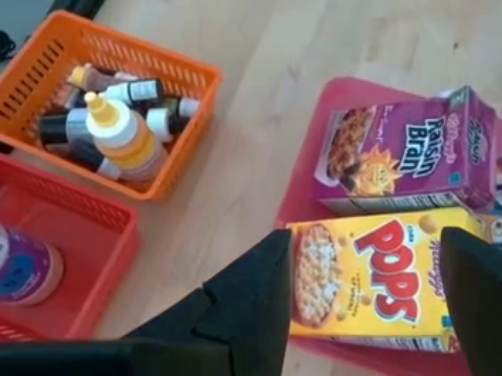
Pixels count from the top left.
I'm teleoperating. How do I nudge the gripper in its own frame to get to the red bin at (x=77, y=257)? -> 19 cm left, 13 cm down, 20 cm forward.
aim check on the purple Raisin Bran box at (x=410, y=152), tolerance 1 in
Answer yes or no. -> No.
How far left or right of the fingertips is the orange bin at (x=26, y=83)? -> 24 cm left.
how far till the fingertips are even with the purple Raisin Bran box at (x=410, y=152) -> Approx. 19 cm.
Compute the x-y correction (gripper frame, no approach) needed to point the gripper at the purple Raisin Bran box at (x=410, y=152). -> 5 cm right, 4 cm down.
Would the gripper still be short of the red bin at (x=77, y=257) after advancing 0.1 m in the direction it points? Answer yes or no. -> Yes.
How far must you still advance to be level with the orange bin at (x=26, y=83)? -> Approx. 26 cm.
